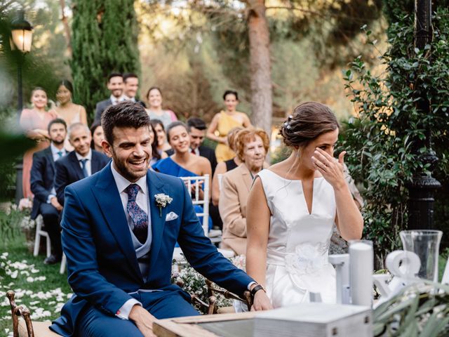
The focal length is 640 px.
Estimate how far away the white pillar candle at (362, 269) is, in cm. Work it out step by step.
Opposite edges: (361, 240), (361, 305)
Real size ≈ 19.3 cm
Size in pixels = 305 − 240 = 65 px
Distance from the camera = focal length × real size / size in pixels = 640 × 19.3 / 65 = 190.0 cm
